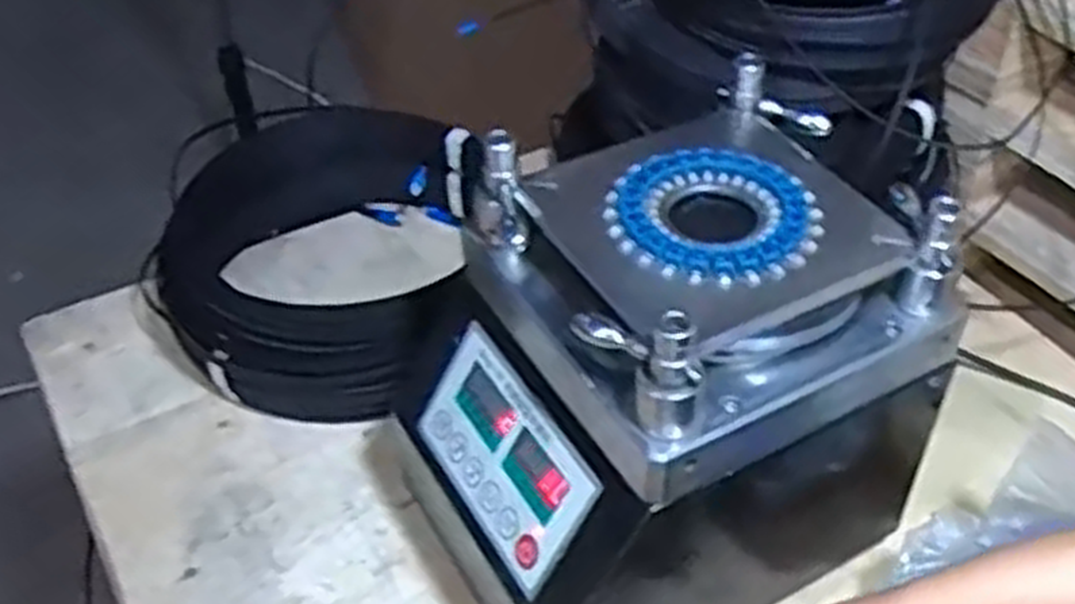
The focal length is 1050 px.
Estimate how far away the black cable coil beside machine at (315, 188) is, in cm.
87.9
